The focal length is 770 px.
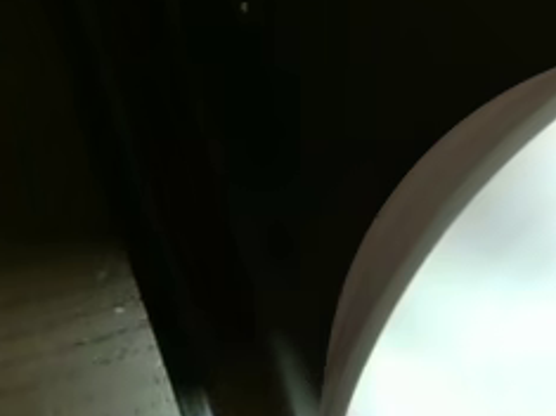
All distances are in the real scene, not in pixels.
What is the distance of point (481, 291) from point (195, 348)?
46mm

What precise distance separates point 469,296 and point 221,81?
5.1 centimetres

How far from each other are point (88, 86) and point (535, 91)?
0.065 metres

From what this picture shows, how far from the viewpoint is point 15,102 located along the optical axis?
0.365ft

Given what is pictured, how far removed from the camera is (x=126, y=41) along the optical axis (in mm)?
111

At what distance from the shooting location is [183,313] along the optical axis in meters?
0.122

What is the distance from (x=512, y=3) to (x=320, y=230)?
4.6cm

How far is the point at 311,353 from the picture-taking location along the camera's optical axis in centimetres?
12.7

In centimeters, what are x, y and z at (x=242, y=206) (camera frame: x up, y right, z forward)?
(0.0, -0.5, 11.9)

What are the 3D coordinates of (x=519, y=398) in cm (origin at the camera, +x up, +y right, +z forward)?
(-3.1, 4.0, 12.6)

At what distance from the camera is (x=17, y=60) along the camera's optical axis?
11.0 cm

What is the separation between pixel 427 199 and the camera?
4.34 inches

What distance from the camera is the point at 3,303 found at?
118 millimetres

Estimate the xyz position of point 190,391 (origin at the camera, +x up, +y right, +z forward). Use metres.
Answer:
(-0.030, -0.014, 0.126)

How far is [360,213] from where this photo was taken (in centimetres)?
12.1

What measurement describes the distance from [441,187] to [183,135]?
39 millimetres

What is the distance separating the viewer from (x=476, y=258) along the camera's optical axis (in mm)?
117
